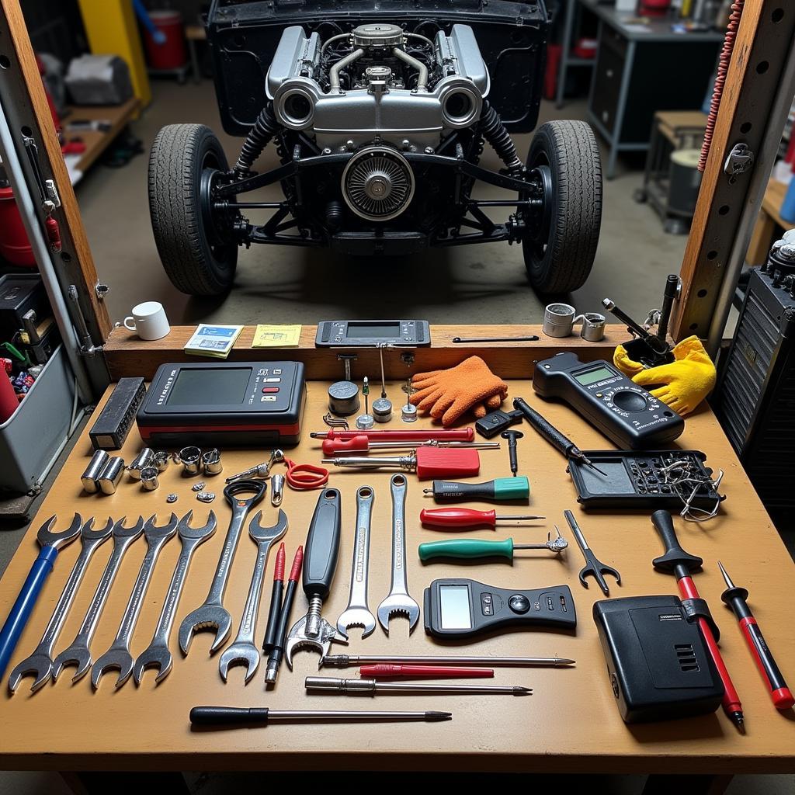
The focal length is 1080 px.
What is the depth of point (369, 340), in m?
1.63
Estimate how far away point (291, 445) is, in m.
1.52
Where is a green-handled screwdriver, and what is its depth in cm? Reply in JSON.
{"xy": [485, 549], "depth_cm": 133.3}
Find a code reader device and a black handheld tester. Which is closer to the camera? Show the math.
Code reader device: at (224, 404), depth: about 149.9 cm
Black handheld tester: at (494, 609), depth: about 126.0 cm
Compare the depths: 126.0 < 149.9
Closer: black handheld tester
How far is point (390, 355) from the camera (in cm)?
163.0
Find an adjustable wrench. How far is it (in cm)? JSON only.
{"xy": [318, 578], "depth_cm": 128.4}
